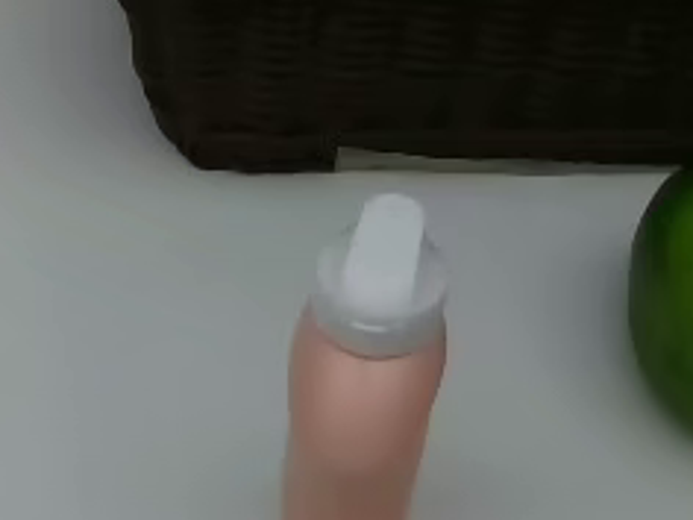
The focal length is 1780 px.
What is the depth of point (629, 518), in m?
0.466
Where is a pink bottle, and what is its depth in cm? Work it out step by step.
Position in the image: (347, 430)
Endpoints: (288, 416), (424, 439)
Apparent size = √((424 - 288)² + (439 - 416)²) = 138 px
Physical size ≈ 2.9 cm
Distance from the camera = focal length · physical size / apparent size = 1780 · 2.9 / 138 = 37.4 cm
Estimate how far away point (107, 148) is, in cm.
53.6
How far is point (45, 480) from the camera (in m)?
0.461
